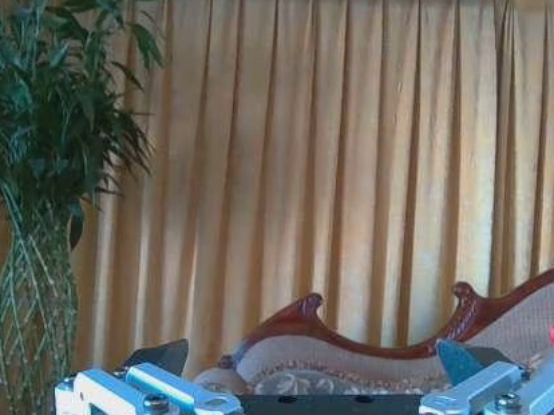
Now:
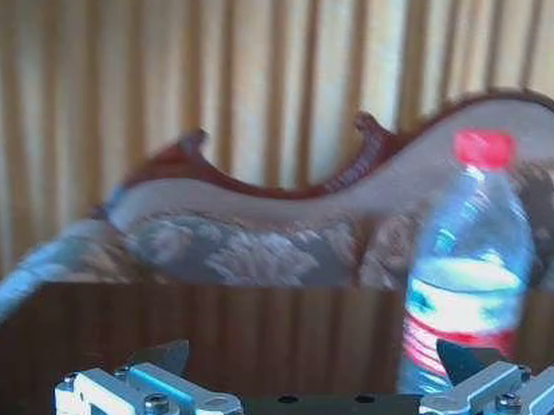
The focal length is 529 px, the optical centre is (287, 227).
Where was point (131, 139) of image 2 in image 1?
[250, 298]
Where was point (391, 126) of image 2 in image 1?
[486, 293]
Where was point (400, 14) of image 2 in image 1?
[489, 194]
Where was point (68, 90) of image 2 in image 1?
[202, 256]
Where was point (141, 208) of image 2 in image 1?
[264, 360]
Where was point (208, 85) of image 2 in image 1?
[318, 253]
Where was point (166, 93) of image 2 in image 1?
[282, 259]
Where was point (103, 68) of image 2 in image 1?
[232, 239]
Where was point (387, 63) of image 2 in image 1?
[479, 236]
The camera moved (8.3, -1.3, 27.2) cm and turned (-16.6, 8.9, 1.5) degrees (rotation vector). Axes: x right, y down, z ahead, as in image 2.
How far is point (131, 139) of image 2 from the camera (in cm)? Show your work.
Match in image 1: (250, 298)
Lens distortion: small
With the camera's turn undone = (250, 298) rotated by (16.6, -8.9, -1.5) degrees = (165, 145)
Parallax in x = 165 - 131 = 34 px
Pixels from centre = 165 - 287 = -122 px
Depth = (focal length * move right - pixels from centre * move ahead) / parallax = (529 * 8.3 - (-122) * 27.2) / 34 = (4390.7 - (-3318.4)) / 34 = 7709.1 / 34 = 226.7 cm
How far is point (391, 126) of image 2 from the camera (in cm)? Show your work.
Match in image 1: (486, 293)
Lens distortion: small
With the camera's turn undone = (486, 293) rotated by (16.6, -8.9, -1.5) degrees = (397, 135)
Parallax in y = 135 - 126 = 9 px, too small to triangulate
Depth by eye ~ 225.1 cm
